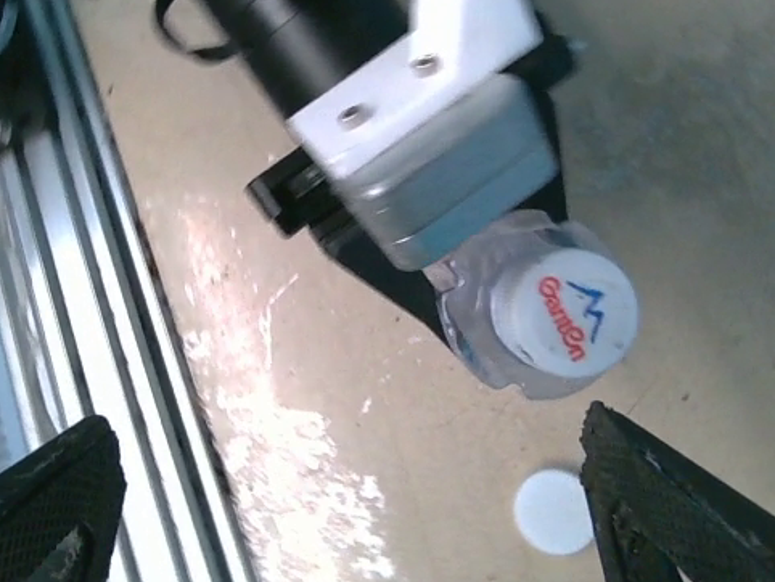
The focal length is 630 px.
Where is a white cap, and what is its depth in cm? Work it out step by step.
Pixel: (568, 314)
Edge pixels: (516, 351), (626, 278)
Span in pixels = sqrt((626 - 516)**2 + (351 - 278)**2) = 132 px
Real span ~ 3.2 cm
Distance = focal length * real span / span in pixels = 630 * 3.2 / 132 = 15.3 cm
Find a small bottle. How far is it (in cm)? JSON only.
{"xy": [536, 299], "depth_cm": 15.1}
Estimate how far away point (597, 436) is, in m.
0.090
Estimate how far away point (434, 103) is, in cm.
13.0
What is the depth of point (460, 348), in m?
0.190
